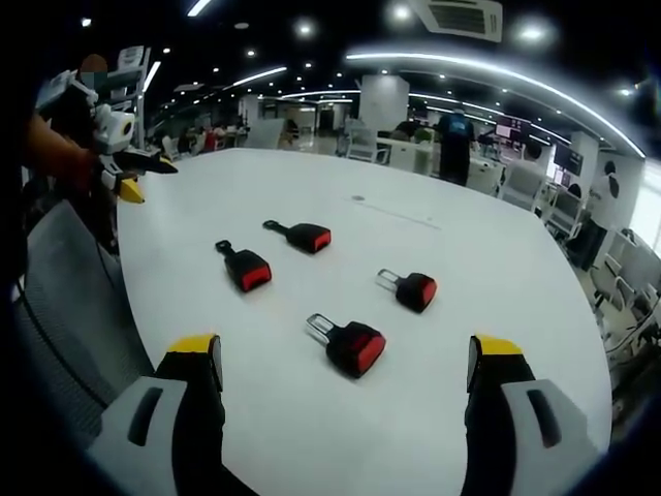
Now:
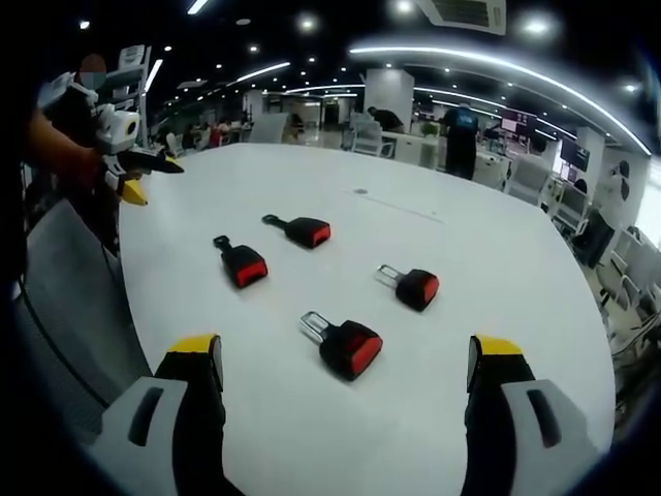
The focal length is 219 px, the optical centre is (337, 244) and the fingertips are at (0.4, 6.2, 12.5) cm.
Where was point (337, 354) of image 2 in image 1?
[344, 354]
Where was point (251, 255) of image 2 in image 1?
[255, 260]
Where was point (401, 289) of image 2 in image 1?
[401, 292]
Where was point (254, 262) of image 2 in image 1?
[258, 267]
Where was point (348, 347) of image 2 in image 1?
[354, 347]
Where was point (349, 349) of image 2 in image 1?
[355, 349]
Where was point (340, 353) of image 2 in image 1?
[346, 353]
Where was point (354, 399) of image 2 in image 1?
[356, 399]
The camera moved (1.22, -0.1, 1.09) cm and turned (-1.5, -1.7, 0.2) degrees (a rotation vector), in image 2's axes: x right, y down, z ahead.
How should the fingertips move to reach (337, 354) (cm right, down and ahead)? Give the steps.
Same point in image 1: (344, 354)
Lens distortion: small
Corrected for the turn = (344, 354) rotated by (1.5, 1.7, -0.2) degrees = (351, 347)
Disparity in x = 351 - 337 = 14 px
Pixels from centre = 351 - 337 = 14 px
Depth = (focal length · move right - pixels from centre · move ahead) / disparity = (219 · 1.22 - 14 · 1.09) / 14 = (267.18 - 15.26) / 14 = 251.92 / 14 = 18.0 cm
Right of the camera ≈ 0.0 cm
Down from the camera ≈ 10.0 cm
From the fingertips = (right, down, depth) - fingertips = (0.0, 10.0, 18.0) - (0.4, 6.2, 12.5) = (-0.4, 3.8, 5.5) cm
Between the fingers? no
